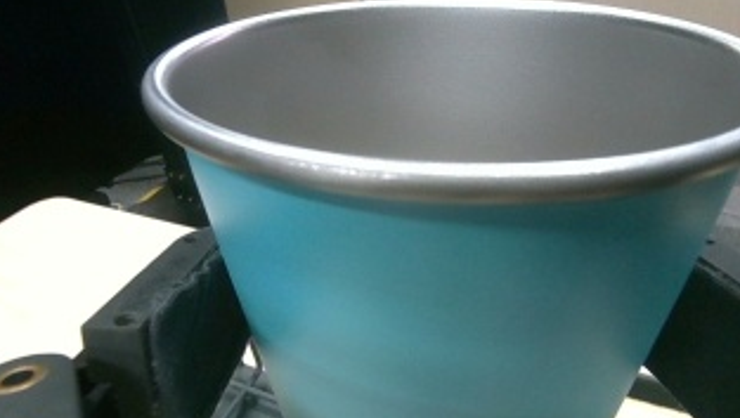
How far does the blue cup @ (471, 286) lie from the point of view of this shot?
That's 4.9 centimetres.
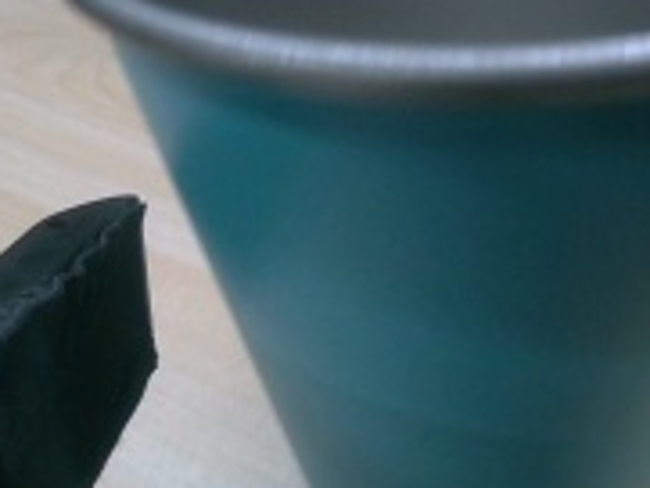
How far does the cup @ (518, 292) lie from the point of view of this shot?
That's 5.7 centimetres.
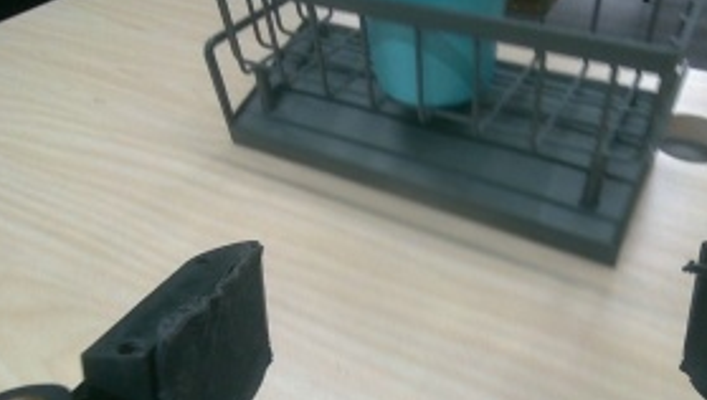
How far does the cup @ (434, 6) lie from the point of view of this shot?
That's 22.2 centimetres.
